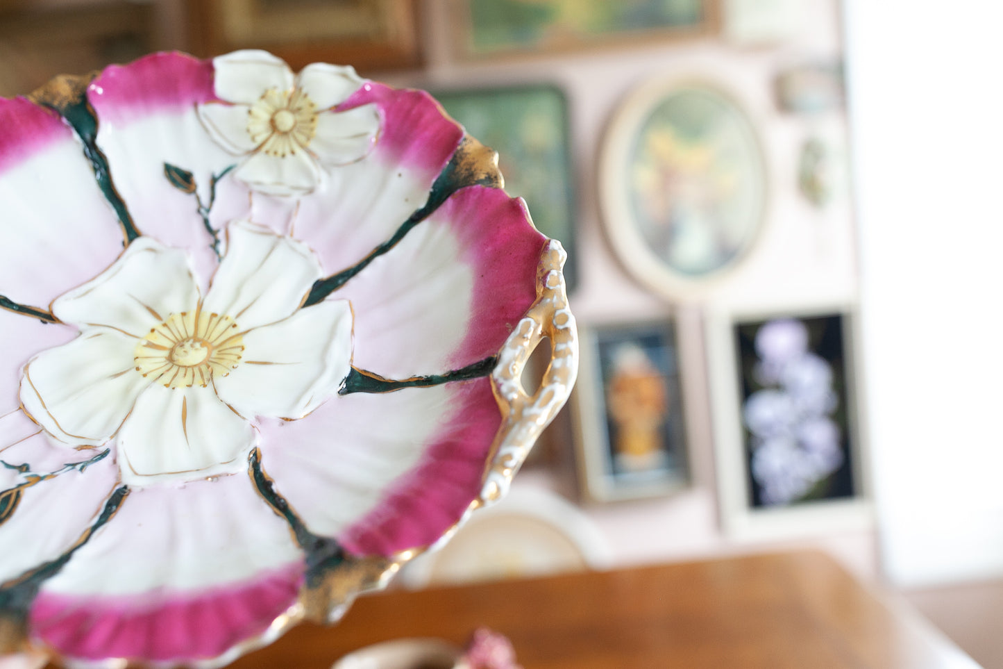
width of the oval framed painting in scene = 0.229 m.
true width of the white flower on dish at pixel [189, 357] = 0.118 m.
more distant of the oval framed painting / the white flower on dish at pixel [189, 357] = The oval framed painting.
